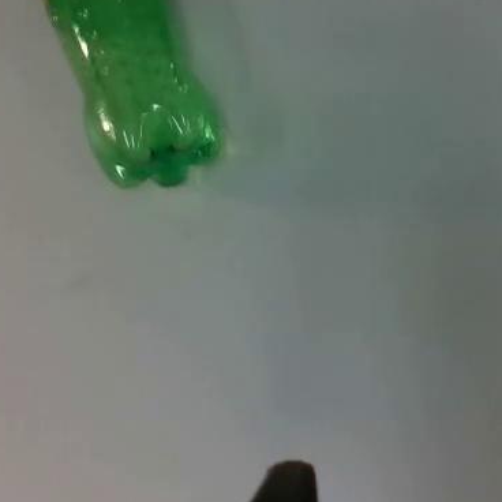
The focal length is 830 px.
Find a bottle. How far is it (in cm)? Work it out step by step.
Pixel: (153, 127)
Opposite edges: (74, 71), (180, 37)
Apparent span = √((180 - 74)² + (71 - 37)²) = 111 px
Physical span ≈ 5.4 cm
Distance = focal length · physical span / apparent span = 830 · 5.4 / 111 = 40.4 cm
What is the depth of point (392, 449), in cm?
40.6
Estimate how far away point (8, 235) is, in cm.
43.3
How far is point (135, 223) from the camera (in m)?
0.43
